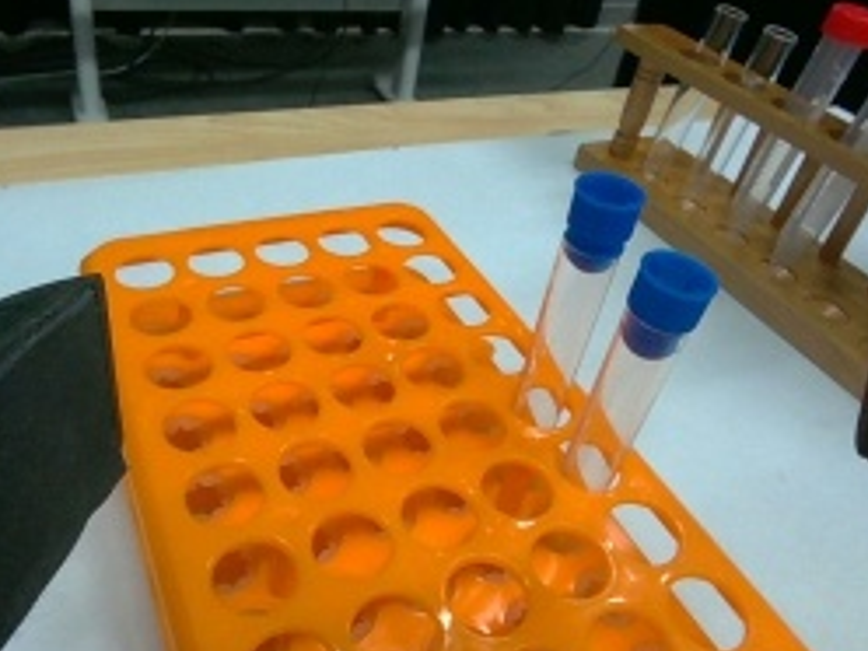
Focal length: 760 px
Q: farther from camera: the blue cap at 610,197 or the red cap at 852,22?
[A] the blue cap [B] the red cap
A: [B] the red cap
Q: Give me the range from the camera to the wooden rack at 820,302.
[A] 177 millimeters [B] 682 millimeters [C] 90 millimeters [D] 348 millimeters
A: [D] 348 millimeters
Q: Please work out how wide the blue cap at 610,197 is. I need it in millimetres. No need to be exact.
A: 16 millimeters
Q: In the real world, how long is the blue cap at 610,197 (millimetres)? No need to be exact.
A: 23 millimeters
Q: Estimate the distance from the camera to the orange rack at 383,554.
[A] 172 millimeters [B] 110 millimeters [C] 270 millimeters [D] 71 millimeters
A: [A] 172 millimeters
